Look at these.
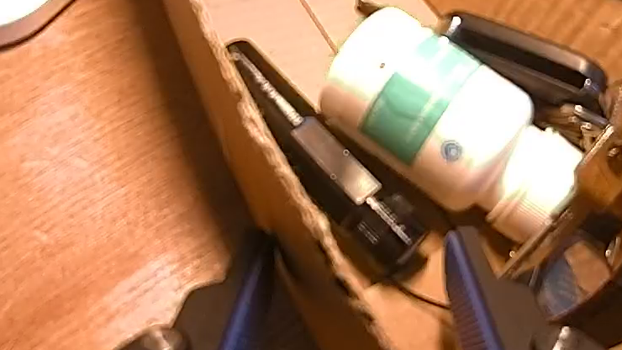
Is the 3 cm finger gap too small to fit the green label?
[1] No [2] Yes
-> 1
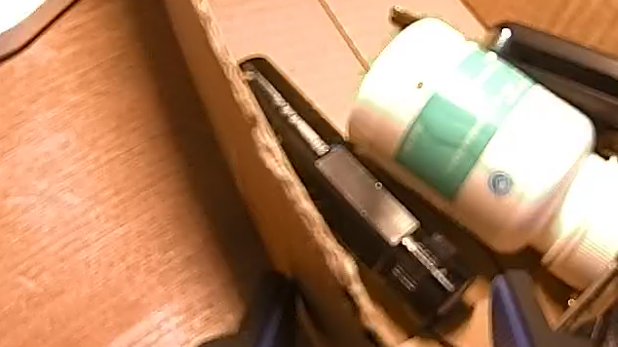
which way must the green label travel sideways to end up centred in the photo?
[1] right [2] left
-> 2
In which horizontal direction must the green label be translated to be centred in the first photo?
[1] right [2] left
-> 2
